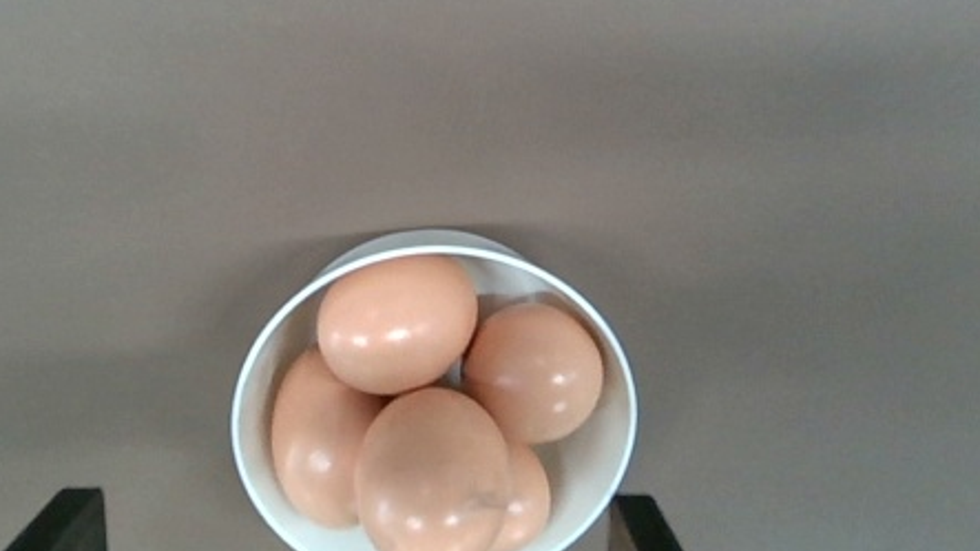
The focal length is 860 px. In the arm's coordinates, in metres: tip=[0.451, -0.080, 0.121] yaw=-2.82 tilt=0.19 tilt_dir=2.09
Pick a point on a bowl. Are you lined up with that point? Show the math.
Bowl: at (585, 463)
Going straight down, the gripper lands at: (369, 332)
Gap right in the picture ≈ 0.066 m
Gap up in the picture ≈ -0.052 m
Picture right, in the arm's axes = (cos(yaw), sin(yaw)) = (cos(-2.82), sin(-2.82)) = (-0.949, -0.316)
Picture up, in the arm's axes = (-sin(yaw), cos(yaw)) = (0.316, -0.949)
Move = gap right * picture right + gap up * picture up = 0.066 * (-0.949, -0.316) + (-0.052) * (0.316, -0.949) = (-0.079, 0.028) m
New position = tip + move = (0.451, -0.080) + (-0.079, 0.028) = (0.372, -0.052) m
Length of the move = sqrt((-0.079)^2 + 0.028^2) = 0.084 m
Lined up (within 0.02 m)? 0.084 >= 0.02, so no
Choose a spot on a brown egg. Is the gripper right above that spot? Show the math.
Brown egg: at (432, 463)
Going straight down, the gripper lands at: (369, 332)
Gap right in the picture ≈ 0.016 m
Gap up in the picture ≈ -0.025 m
Picture right, in the arm's axes = (cos(yaw), sin(yaw)) = (cos(-2.82), sin(-2.82)) = (-0.949, -0.316)
Picture up, in the arm's axes = (-sin(yaw), cos(yaw)) = (0.316, -0.949)
Move = gap right * picture right + gap up * picture up = 0.016 * (-0.949, -0.316) + (-0.025) * (0.316, -0.949) = (-0.023, 0.019) m
New position = tip + move = (0.451, -0.080) + (-0.023, 0.019) = (0.428, -0.061) m
Length of the move = sqrt((-0.023)^2 + 0.019^2) = 0.030 m
Lined up (within 0.02 m)? 0.030 >= 0.02, so no
